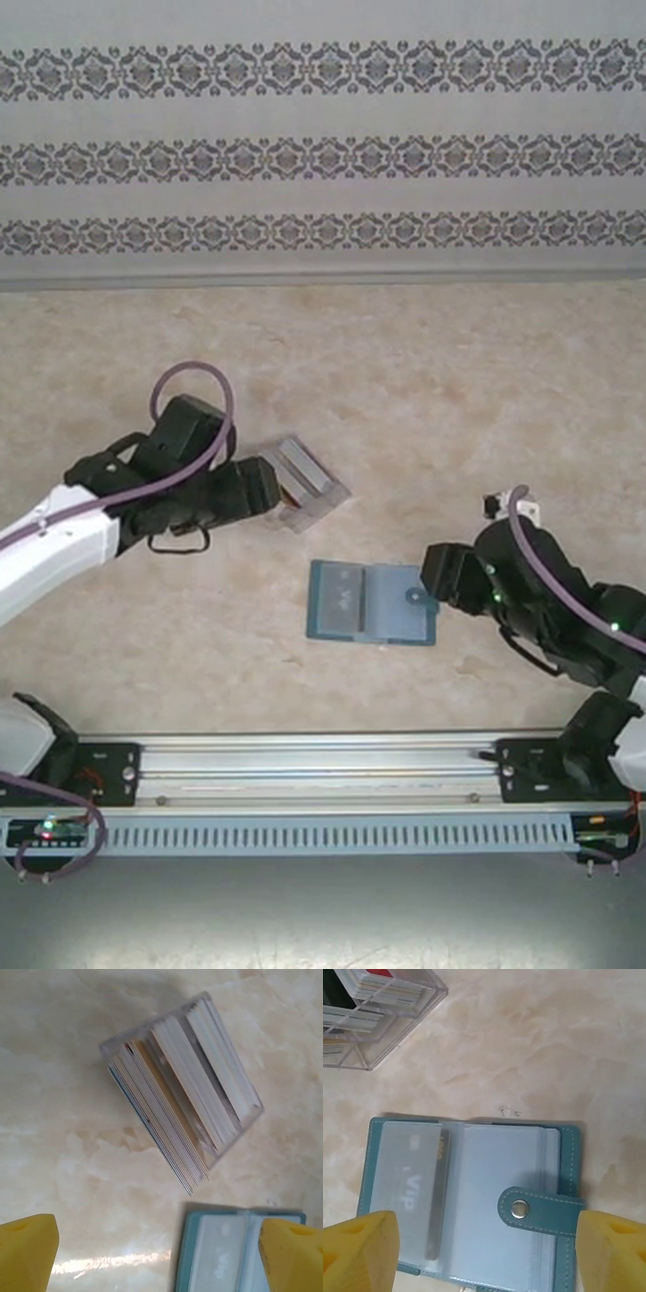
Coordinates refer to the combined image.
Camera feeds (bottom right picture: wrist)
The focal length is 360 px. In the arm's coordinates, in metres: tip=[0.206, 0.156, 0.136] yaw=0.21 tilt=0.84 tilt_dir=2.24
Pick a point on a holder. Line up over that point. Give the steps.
Holder: pixel (467, 1198)
Going straight down, the gripper lands at: (584, 1210)
Error right in the picture ≈ -0.070 m
Error up in the picture ≈ 0.007 m
Picture right, in the arm's axes = (cos(yaw), sin(yaw)) = (cos(0.21), sin(0.21)) = (0.978, 0.208)
Picture up, in the arm's axes = (-sin(yaw), cos(yaw)) = (-0.208, 0.978)
Move = error right · picture right + error up · picture up = -0.070 · (0.978, 0.208) + 0.007 · (-0.208, 0.978) = (-0.070, -0.008) m
New position = tip + move = (0.206, 0.156) + (-0.070, -0.008) = (0.136, 0.148) m
Length of the move = √((-0.070)² + (-0.008)²) = 0.070 m
Lined up already (within 0.02 m)? 0.070 ≥ 0.02, so no
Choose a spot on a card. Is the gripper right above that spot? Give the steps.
Card: pixel (413, 1193)
Going straight down, the gripper lands at: (584, 1210)
Error right in the picture ≈ -0.112 m
Error up in the picture ≈ 0.011 m
Picture right, in the arm's axes = (cos(yaw), sin(yaw)) = (cos(0.21), sin(0.21)) = (0.978, 0.208)
Picture up, in the arm's axes = (-sin(yaw), cos(yaw)) = (-0.208, 0.978)
Move = error right · picture right + error up · picture up = -0.112 · (0.978, 0.208) + 0.011 · (-0.208, 0.978) = (-0.112, -0.013) m
New position = tip + move = (0.206, 0.156) + (-0.112, -0.013) = (0.094, 0.143) m
Length of the move = √((-0.112)² + (-0.013)²) = 0.113 m
Lined up (within 0.02 m)? 0.113 ≥ 0.02, so no
